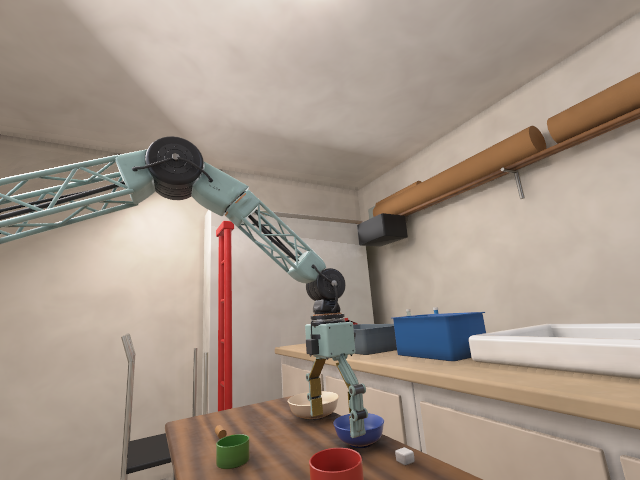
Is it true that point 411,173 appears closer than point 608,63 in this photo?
No

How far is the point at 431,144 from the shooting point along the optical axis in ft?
9.66

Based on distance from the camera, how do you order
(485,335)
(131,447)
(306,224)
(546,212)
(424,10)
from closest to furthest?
1. (485,335)
2. (424,10)
3. (131,447)
4. (546,212)
5. (306,224)

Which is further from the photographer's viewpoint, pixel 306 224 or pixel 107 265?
pixel 306 224

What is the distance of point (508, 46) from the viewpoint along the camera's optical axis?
1876 mm

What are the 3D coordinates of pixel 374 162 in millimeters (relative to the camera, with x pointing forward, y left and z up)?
(3231, -571, 812)

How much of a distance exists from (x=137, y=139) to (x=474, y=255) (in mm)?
2911

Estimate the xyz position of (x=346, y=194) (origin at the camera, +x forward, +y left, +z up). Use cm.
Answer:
(385.8, -33.2, 56.9)

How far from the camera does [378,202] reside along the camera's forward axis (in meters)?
3.33

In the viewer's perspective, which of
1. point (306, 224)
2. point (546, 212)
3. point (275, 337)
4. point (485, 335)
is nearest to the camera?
point (485, 335)

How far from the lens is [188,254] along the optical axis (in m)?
2.79

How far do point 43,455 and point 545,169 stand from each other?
12.683 feet

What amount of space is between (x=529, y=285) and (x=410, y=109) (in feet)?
5.08

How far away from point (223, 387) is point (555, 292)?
2.26 meters

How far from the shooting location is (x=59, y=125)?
2291 millimetres

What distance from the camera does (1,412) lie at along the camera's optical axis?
6.584 feet

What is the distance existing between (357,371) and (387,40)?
1.82 meters

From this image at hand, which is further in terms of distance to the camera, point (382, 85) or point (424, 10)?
point (382, 85)

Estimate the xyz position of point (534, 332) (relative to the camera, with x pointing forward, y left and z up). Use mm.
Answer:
(1363, -948, -409)

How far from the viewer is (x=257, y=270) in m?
2.71

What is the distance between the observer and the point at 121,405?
2.31 m

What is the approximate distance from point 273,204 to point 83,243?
1683mm

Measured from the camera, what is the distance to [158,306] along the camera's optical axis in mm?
2579
